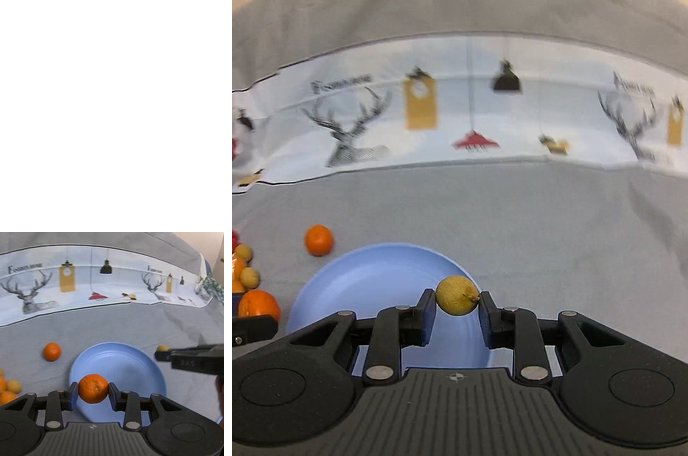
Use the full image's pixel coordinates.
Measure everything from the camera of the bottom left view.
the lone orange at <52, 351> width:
4.0 cm
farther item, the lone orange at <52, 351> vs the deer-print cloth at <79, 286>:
the deer-print cloth
